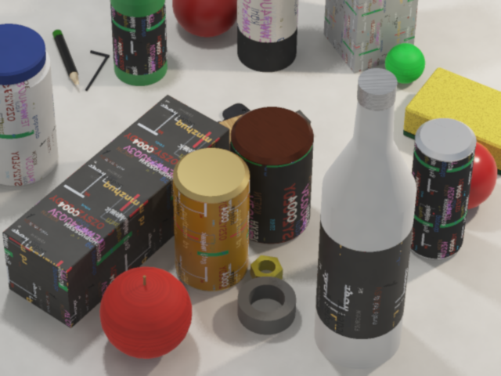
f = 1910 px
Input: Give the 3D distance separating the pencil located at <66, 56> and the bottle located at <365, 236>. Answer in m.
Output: Just about 0.50 meters.
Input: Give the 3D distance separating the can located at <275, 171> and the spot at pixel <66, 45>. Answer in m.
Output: Just about 0.35 meters.
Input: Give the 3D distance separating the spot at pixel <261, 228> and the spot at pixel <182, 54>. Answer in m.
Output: Just about 0.27 meters.
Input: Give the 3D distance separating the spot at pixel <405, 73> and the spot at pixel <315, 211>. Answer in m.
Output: Just about 0.19 meters.
